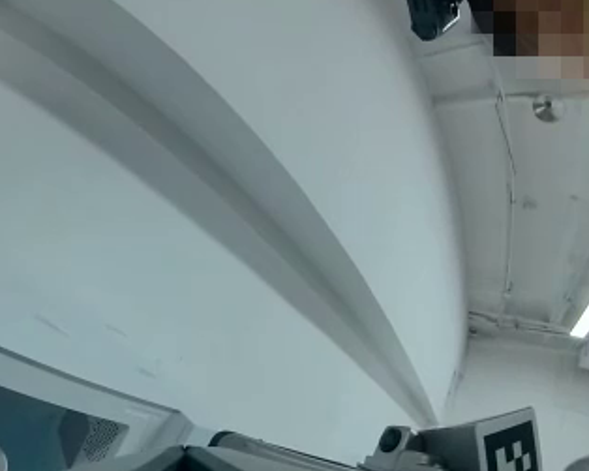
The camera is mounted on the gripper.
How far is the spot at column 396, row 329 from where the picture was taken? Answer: Around 120.8 cm.
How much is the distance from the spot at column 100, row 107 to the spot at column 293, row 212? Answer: That's roughly 49.3 cm.
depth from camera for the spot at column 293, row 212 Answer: Somewhere near 74.2 cm.
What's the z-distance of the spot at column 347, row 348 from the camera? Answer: The spot at column 347, row 348 sits about 121.5 cm away.
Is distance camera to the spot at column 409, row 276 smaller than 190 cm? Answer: Yes
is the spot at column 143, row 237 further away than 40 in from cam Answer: No
